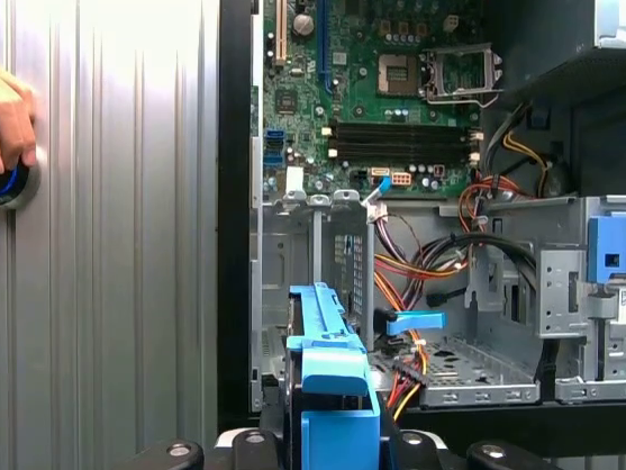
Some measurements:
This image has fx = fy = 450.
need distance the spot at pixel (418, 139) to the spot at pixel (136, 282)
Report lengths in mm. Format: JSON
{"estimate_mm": 310}

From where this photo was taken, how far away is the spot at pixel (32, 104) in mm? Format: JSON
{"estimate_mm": 411}

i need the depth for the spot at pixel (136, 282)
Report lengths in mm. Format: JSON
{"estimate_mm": 427}

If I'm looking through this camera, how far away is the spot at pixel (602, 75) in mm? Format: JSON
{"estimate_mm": 373}

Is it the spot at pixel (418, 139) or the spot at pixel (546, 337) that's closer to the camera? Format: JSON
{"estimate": "spot at pixel (546, 337)"}

